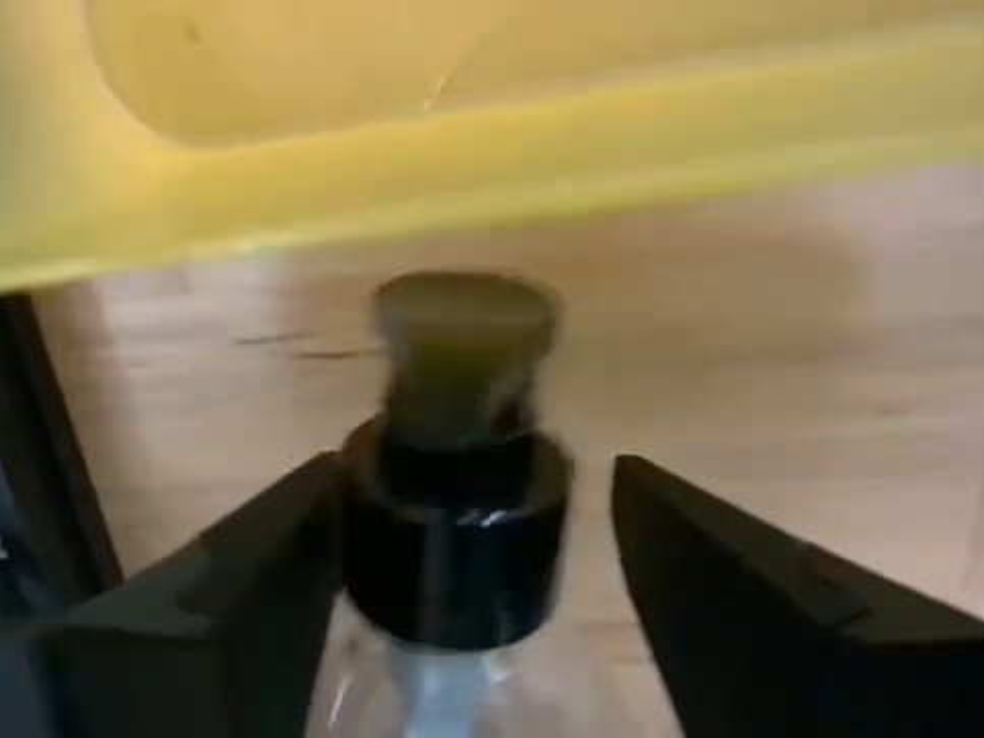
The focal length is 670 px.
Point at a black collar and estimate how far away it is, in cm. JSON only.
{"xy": [452, 503], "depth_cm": 8.1}
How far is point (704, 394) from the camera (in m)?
0.114
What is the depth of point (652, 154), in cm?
9.9
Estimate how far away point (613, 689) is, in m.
0.141
